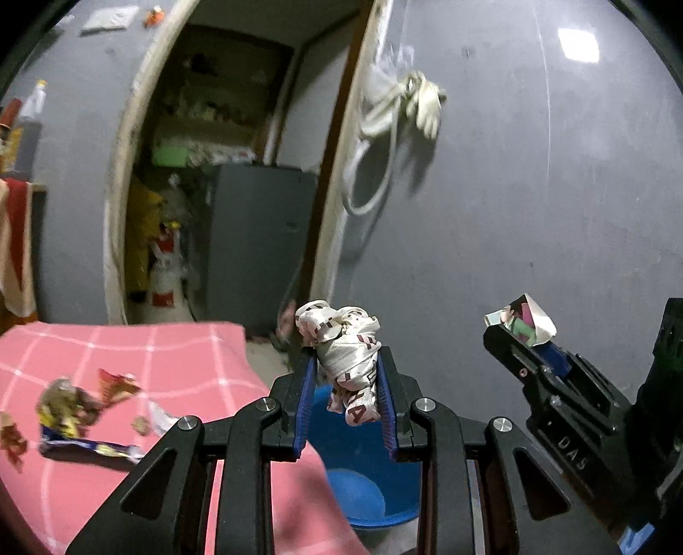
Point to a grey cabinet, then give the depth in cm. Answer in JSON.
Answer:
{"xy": [256, 239], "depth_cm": 110.4}

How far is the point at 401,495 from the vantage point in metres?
0.42

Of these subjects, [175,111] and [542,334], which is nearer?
[542,334]

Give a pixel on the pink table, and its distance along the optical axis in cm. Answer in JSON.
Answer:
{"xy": [128, 354], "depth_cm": 26.9}

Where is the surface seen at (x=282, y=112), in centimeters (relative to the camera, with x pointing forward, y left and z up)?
(158.3, 44.8, 129.6)

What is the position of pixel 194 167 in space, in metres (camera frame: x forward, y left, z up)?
(1.337, 0.941, 0.763)

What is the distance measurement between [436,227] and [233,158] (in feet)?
5.30

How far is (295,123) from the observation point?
4.798ft

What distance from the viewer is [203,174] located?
1.10 meters

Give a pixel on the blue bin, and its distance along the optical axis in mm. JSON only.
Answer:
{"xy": [363, 491], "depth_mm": 464}

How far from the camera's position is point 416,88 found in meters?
0.62

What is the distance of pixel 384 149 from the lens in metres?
0.79

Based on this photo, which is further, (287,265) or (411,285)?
(287,265)

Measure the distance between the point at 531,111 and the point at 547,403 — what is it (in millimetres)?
738

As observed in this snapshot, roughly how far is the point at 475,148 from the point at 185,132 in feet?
5.92

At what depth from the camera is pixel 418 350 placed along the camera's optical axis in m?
0.78

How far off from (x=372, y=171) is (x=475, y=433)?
91.9 centimetres

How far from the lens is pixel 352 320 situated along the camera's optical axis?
12.0 centimetres

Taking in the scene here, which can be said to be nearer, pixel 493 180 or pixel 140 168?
pixel 493 180

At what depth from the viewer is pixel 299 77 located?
1439 millimetres
